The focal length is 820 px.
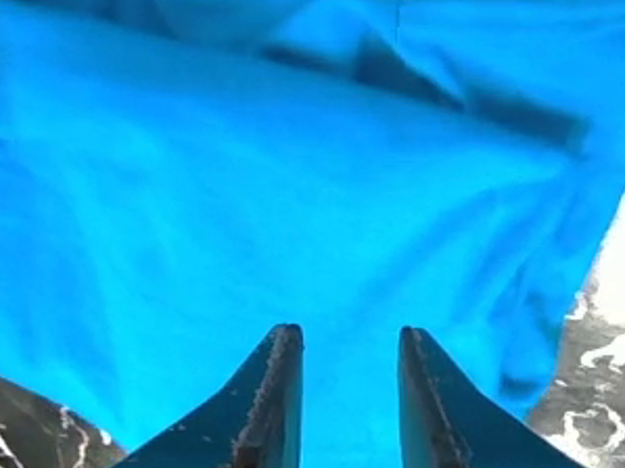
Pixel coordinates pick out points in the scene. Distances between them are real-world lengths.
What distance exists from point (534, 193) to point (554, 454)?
0.12 metres

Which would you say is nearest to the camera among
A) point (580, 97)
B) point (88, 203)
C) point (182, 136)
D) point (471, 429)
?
point (471, 429)

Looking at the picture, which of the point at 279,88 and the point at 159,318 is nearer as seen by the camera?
the point at 279,88

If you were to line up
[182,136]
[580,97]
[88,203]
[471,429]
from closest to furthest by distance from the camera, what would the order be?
[471,429], [580,97], [182,136], [88,203]

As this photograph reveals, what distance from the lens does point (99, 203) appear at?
249 millimetres

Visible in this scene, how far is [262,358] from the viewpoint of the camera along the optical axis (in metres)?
0.13

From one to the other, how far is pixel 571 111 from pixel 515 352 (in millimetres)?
75

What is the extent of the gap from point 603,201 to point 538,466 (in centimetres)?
14.0

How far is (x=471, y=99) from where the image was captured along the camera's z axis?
0.665 ft

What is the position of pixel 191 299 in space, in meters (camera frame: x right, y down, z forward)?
(-0.036, 0.020, 0.245)

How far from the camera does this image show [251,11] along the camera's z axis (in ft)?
0.75

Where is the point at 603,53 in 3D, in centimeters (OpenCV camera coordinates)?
(6.7, -4.2, 18.5)

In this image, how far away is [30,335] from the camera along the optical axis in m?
0.29

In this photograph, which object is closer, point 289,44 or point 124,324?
point 289,44

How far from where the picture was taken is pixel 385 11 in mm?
198

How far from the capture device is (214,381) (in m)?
0.26

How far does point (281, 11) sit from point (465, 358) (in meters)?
0.11

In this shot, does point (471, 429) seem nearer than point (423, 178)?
Yes

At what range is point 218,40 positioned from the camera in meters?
0.23

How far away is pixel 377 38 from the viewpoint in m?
0.21

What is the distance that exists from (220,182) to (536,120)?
0.08 metres

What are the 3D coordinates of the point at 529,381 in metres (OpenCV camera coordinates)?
(0.066, 0.044, 0.244)

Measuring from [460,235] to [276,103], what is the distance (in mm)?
58
